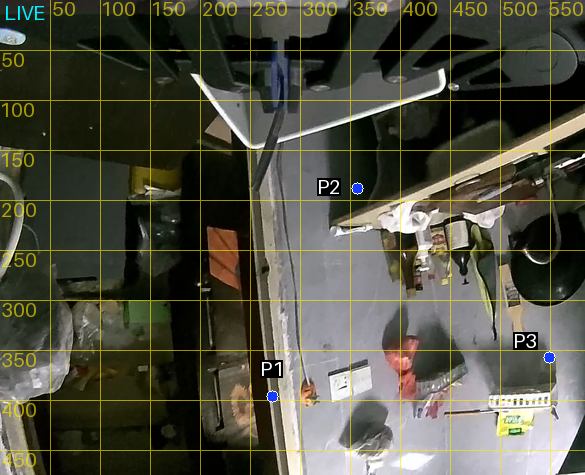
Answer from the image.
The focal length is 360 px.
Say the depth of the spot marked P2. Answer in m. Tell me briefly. 1.305 m, roughly.
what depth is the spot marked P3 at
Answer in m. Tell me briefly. Looks like 1.022 m.
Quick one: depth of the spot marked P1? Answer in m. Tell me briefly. Around 0.994 m.
